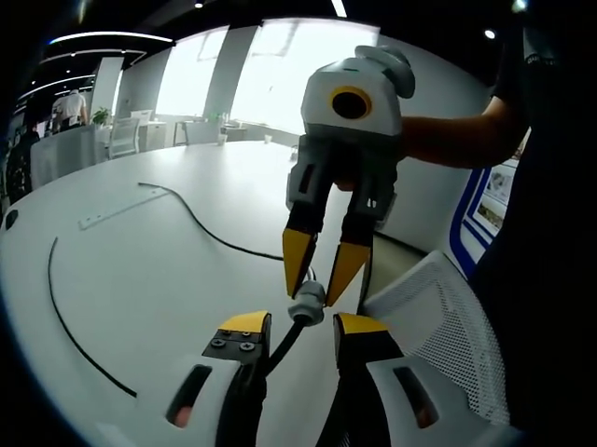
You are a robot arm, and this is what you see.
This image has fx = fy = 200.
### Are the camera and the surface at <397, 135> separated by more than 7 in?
No.

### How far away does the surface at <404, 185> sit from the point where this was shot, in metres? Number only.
2.106

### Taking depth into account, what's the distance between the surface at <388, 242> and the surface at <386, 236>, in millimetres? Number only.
90

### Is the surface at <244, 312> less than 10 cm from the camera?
No.

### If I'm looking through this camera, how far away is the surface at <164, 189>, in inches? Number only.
19.6

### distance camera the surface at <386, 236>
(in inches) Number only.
95.4

